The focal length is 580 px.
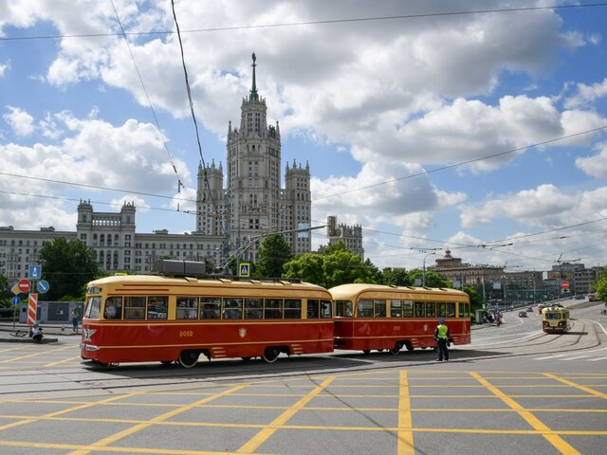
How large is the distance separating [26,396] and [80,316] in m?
45.4

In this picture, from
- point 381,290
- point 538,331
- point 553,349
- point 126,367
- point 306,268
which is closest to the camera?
point 126,367

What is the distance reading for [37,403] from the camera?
38.3 ft

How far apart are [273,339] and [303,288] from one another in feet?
8.56

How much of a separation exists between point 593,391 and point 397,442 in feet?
24.5

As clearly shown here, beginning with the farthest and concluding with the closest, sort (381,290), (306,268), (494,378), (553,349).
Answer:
(306,268)
(553,349)
(381,290)
(494,378)

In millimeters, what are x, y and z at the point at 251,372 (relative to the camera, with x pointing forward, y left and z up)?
(18891, 1693, -4737)

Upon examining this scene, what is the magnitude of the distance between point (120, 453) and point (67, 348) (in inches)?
906

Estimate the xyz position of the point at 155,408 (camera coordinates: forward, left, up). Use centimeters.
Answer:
(1123, 289, -352)

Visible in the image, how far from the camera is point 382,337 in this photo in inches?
1009

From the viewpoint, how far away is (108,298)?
18.5 meters

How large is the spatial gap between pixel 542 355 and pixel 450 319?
4.71 m

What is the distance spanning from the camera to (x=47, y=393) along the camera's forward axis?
1320cm

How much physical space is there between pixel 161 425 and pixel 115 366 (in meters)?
11.1

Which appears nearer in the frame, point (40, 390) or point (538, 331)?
point (40, 390)

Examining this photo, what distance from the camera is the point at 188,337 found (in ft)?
64.1

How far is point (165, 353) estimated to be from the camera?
1908 centimetres

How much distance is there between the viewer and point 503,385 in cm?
1468

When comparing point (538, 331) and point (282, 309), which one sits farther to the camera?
point (538, 331)

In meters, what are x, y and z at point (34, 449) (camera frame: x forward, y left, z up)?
(7.81, 3.64, -3.01)

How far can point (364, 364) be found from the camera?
21.8 metres

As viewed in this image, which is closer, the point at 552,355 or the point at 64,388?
the point at 64,388

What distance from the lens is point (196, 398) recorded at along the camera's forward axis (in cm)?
1256
